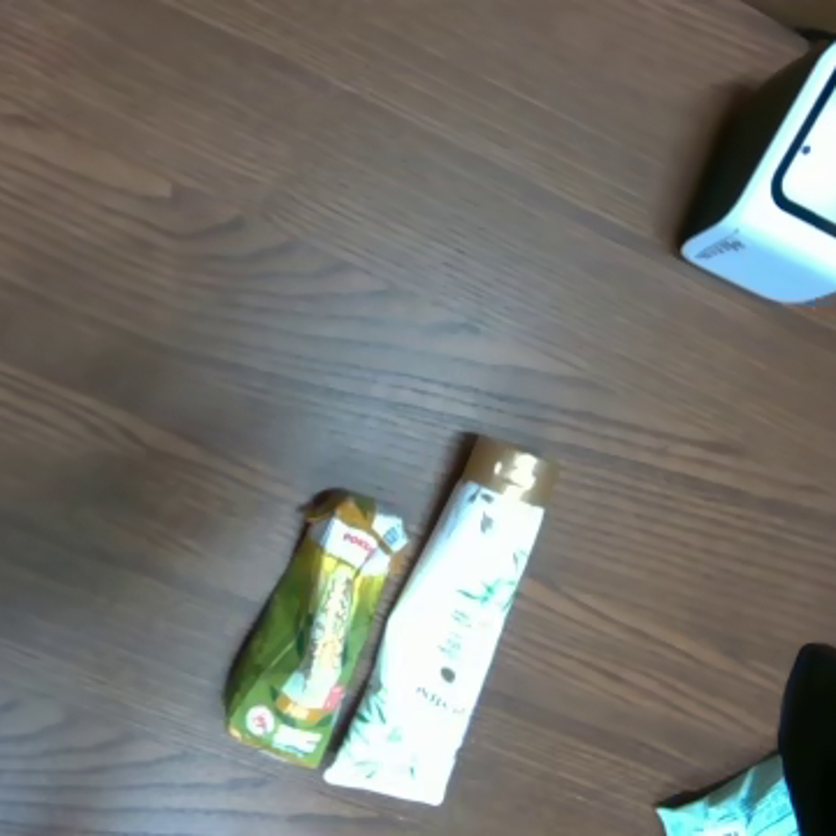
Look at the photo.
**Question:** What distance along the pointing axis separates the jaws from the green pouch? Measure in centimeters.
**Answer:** 22.2cm

